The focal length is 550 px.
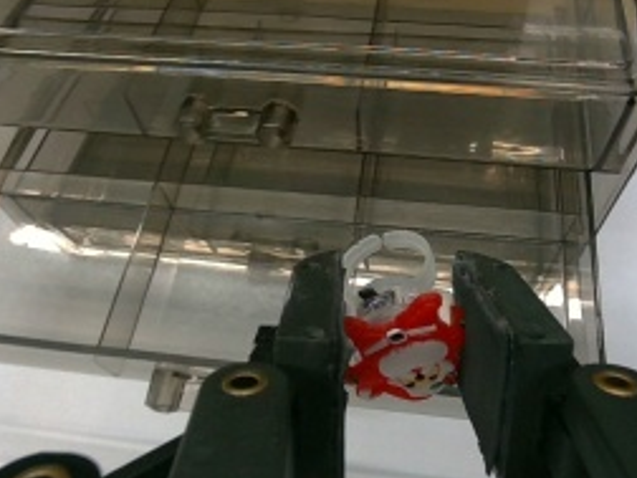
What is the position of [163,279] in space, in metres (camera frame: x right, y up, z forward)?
(-0.066, -0.017, 0.238)

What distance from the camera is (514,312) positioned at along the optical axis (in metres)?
0.077

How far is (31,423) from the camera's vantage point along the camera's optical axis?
0.207 meters

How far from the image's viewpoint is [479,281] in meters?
0.087

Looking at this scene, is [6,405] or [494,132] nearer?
[494,132]

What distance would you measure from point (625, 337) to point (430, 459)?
0.091 m

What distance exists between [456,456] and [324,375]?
13.6 cm

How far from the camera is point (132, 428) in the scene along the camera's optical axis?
0.666 feet

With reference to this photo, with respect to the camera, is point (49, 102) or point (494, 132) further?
point (49, 102)

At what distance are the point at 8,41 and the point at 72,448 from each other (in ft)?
0.451

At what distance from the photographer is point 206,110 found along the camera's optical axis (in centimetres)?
16.6

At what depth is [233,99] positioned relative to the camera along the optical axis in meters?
0.163

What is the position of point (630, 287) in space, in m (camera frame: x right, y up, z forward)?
(0.129, -0.020, 0.218)

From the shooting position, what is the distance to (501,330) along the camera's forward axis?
0.242ft

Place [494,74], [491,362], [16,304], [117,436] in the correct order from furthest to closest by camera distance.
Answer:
[16,304]
[117,436]
[494,74]
[491,362]

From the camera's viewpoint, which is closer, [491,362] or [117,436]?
[491,362]

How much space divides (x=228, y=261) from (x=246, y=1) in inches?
4.10

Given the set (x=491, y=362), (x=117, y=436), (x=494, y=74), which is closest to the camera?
(x=491, y=362)

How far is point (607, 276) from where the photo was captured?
0.728 feet

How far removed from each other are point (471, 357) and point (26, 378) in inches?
7.66

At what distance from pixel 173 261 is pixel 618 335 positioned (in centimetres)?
18.6

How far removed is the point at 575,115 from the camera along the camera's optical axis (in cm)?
14.5

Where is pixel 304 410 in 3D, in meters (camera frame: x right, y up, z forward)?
(-0.002, -0.023, 0.073)
